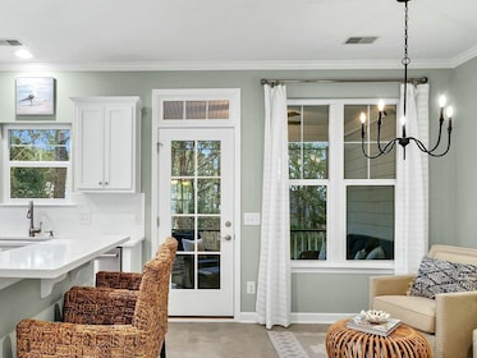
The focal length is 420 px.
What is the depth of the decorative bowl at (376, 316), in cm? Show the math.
Endpoints: (360, 314), (390, 316)
Real span: about 18.6 cm
Span in pixels = sqrt((390 - 360)^2 + (316 - 314)^2) = 30 px
Distance from the camera = focal length * real span / span in pixels = 420 * 18.6 / 30 = 260.4 cm
